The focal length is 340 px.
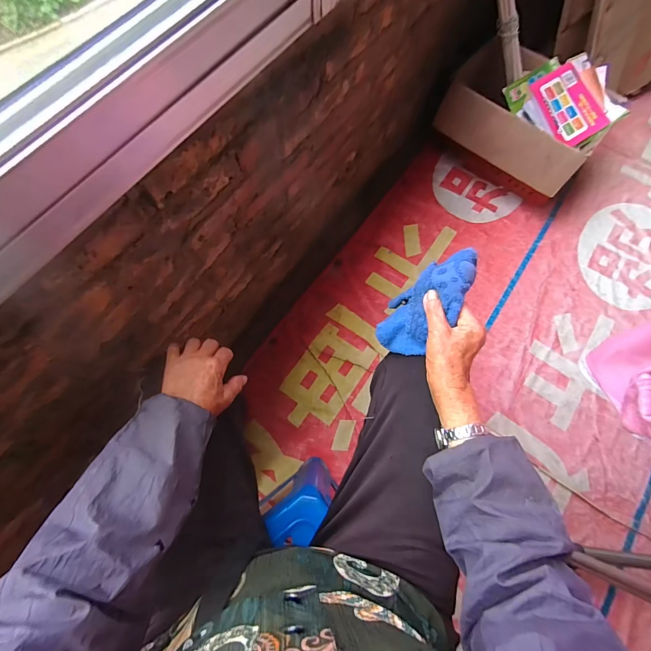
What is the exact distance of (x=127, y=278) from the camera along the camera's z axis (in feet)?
1.53

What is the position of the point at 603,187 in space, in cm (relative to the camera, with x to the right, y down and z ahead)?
(95.1, -47.2, 116.1)

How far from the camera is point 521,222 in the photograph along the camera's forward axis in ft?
3.63

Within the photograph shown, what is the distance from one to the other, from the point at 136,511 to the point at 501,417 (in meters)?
0.88

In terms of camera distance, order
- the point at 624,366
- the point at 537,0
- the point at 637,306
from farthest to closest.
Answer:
the point at 537,0 → the point at 637,306 → the point at 624,366

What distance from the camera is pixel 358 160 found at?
37.24 inches

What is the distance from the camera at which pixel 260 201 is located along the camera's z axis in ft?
2.08

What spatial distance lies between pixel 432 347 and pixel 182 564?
1.290 feet

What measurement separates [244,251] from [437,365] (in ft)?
1.51

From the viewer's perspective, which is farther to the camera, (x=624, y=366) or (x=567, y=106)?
(x=567, y=106)

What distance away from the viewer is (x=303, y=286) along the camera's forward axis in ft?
3.29

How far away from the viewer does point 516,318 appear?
0.98m

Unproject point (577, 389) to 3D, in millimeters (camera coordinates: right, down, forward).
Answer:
(680, 173, 916)

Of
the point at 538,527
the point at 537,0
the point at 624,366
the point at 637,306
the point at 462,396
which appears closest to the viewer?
the point at 538,527

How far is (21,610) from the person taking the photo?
0.25 metres

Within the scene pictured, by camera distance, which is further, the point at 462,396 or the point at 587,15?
the point at 587,15

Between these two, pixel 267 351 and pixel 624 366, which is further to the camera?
pixel 267 351

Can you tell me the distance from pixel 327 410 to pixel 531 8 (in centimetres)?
146.8

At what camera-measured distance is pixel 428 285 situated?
441 millimetres

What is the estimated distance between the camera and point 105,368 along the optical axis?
0.53 m

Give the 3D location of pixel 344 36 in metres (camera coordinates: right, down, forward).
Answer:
(0.032, -0.482, 0.566)

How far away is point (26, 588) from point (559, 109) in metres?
1.45

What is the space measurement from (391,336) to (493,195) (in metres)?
0.94
